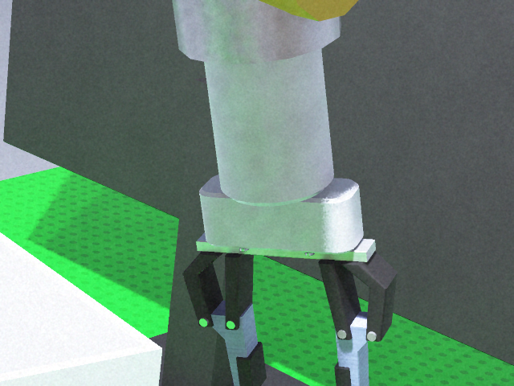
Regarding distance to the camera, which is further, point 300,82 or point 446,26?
point 446,26

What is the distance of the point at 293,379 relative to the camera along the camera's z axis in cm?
133.5

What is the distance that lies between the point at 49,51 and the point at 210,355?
316 millimetres

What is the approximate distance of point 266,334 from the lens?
1.442 m

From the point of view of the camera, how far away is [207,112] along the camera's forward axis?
119.6cm

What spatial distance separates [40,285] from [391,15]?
32.7cm

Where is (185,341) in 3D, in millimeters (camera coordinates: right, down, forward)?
(-59, 122, 1257)

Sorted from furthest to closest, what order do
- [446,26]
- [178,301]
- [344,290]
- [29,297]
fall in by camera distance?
[178,301] → [446,26] → [29,297] → [344,290]

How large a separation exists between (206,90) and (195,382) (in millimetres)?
244

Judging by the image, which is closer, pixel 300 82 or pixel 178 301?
pixel 300 82

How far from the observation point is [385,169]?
1119mm

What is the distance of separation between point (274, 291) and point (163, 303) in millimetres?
125

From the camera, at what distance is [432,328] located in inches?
43.88

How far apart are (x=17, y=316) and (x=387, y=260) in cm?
29.3

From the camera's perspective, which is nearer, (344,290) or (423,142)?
(344,290)

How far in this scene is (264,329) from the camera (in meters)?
1.454

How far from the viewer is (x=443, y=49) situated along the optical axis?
1067mm

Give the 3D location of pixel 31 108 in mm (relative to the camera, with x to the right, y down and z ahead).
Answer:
(-204, -77, 1383)

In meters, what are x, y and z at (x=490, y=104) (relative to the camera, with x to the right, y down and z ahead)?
(0.160, -0.061, 1.049)

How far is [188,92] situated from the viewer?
1.245m

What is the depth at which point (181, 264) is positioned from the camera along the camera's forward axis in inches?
48.99

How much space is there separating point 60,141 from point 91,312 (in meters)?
0.476

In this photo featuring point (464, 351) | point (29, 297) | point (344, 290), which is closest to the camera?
point (344, 290)
